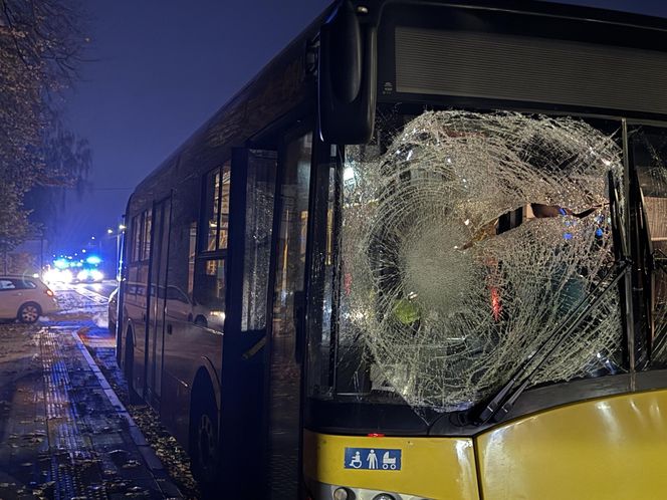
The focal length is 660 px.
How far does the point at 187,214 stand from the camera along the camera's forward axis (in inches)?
247

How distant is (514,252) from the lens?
2.94 m

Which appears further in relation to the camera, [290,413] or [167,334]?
[167,334]

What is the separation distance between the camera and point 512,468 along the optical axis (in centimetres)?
271

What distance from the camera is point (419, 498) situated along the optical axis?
2.72m

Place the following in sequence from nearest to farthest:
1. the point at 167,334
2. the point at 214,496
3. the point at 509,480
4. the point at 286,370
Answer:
1. the point at 509,480
2. the point at 286,370
3. the point at 214,496
4. the point at 167,334

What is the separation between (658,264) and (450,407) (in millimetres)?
1110

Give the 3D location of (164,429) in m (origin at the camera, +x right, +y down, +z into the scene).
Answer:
(-2.12, 2.24, 8.25)

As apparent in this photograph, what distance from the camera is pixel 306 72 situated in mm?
3250

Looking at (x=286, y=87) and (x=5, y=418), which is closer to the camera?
(x=286, y=87)

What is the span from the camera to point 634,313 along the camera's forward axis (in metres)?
2.87

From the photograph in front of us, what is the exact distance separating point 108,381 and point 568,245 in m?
10.3

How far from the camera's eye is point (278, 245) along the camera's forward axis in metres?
3.77

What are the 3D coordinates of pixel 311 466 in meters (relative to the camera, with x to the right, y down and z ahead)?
(-0.09, 0.92, 2.81)

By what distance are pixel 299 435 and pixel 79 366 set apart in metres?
11.1

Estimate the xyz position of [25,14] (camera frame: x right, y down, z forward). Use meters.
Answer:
(-5.01, -3.83, 10.72)

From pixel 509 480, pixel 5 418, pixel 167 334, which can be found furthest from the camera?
pixel 5 418

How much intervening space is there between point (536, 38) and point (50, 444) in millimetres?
6741

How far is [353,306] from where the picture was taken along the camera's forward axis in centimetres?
290

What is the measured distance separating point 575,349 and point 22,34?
1064 cm

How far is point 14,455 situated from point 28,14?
7320 mm

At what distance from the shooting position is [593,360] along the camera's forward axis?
2861 mm
